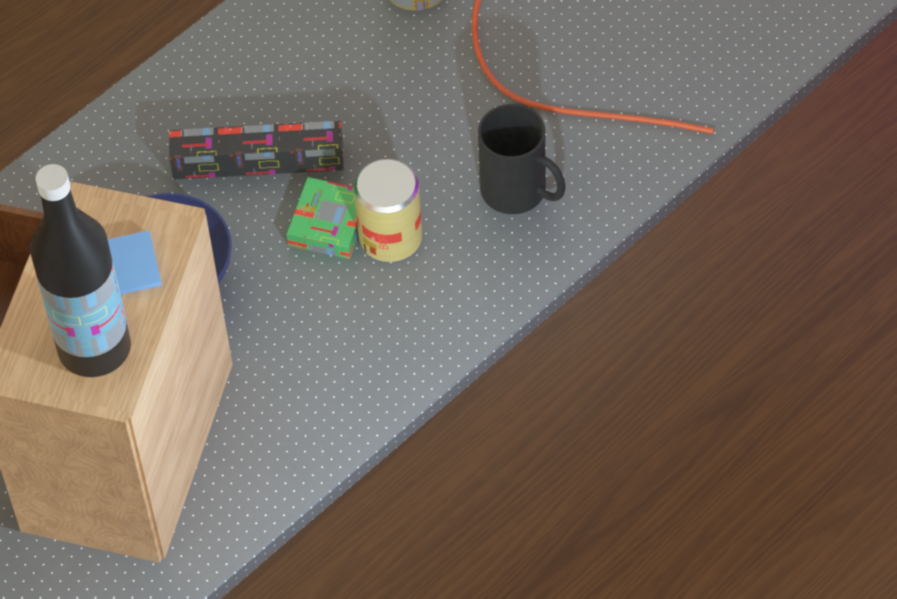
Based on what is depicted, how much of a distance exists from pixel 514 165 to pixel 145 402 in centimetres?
58.5

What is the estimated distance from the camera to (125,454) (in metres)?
3.052

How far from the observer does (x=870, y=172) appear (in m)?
4.632

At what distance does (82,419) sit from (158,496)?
194 millimetres

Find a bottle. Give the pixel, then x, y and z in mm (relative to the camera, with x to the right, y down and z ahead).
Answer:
[78, 281], at (-358, -17, 2874)

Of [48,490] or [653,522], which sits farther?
[653,522]

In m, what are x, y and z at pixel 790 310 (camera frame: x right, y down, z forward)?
(0.518, 0.016, 4.501)

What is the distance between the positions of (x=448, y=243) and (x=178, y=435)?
44.5 cm

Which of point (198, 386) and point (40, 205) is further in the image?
point (40, 205)

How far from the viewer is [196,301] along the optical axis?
3162mm

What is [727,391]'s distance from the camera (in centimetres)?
442.8

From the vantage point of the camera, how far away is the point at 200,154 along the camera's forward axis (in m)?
3.485

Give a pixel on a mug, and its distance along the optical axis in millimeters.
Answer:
(515, 160), 3389 millimeters

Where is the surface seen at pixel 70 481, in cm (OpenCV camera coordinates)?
(-39.9, 19.2, 313.8)

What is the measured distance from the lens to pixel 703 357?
4.461 metres

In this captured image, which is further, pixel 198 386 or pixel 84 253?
pixel 198 386

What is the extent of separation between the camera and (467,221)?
136.92 inches

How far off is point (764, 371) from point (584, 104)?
99.5 centimetres

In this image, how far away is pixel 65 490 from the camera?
10.365ft
